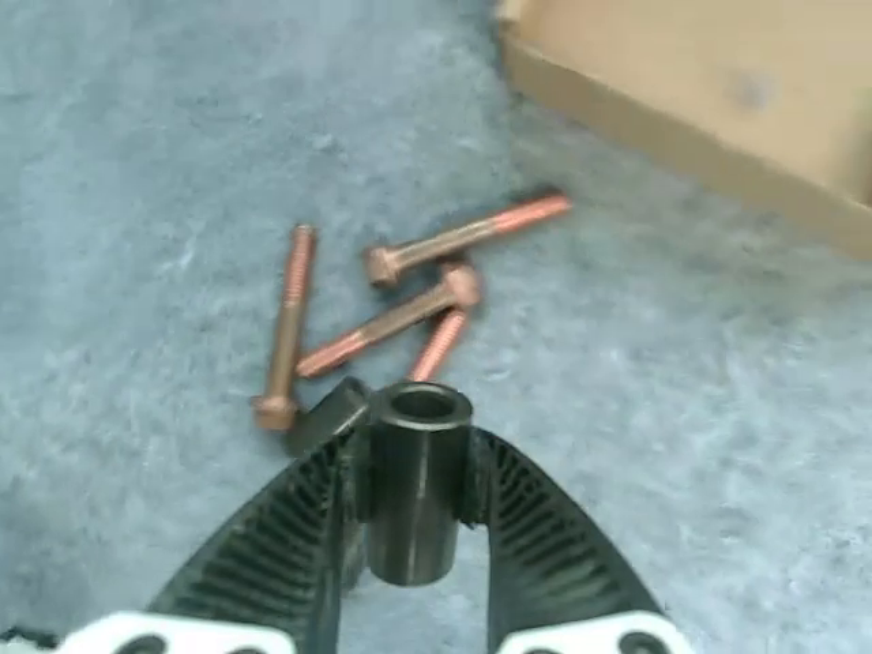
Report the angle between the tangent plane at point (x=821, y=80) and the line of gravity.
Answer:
About 89°
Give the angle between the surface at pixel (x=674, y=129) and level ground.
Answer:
About 90°
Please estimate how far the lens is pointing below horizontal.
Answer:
About 80°
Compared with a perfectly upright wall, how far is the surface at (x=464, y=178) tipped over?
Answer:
About 90°
